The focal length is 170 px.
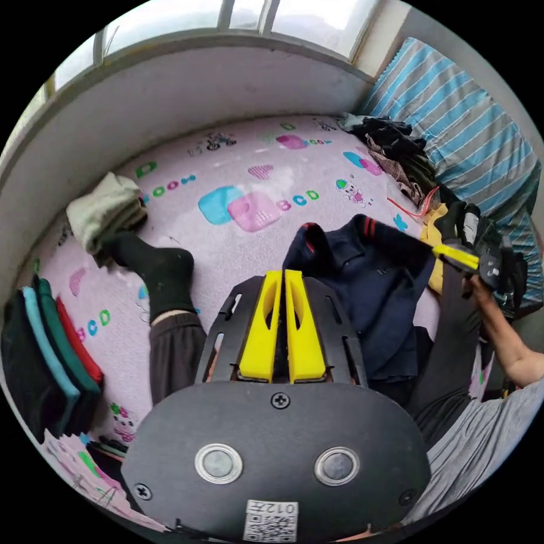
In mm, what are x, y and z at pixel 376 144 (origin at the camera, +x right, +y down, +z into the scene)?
(718, -893, 827)

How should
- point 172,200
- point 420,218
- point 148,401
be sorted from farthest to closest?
1. point 420,218
2. point 172,200
3. point 148,401

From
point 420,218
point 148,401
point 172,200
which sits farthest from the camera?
point 420,218

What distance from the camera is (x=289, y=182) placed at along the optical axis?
643 millimetres

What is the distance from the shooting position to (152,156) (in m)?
0.620

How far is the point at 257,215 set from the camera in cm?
56.1

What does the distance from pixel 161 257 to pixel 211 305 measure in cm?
18.5

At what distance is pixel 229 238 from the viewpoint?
51.7 cm

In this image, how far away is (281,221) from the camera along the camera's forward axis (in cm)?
56.6

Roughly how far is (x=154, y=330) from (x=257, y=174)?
65.8cm

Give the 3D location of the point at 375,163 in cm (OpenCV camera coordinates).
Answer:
(71.1, -75.8, 88.1)

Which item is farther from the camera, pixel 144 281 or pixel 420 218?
pixel 420 218

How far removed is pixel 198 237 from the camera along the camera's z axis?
504mm

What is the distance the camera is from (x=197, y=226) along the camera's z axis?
516 millimetres

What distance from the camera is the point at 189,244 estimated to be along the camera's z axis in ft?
1.616

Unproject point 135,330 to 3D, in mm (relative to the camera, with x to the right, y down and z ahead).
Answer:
(-414, 174, 386)

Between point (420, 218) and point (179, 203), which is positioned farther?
point (420, 218)

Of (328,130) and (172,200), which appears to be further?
(328,130)

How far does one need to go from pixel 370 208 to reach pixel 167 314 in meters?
0.861

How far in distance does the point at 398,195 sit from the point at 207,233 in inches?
42.21

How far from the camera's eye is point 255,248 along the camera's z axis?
0.518 meters

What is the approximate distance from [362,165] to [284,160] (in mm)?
535

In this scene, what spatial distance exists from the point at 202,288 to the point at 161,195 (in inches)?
17.05
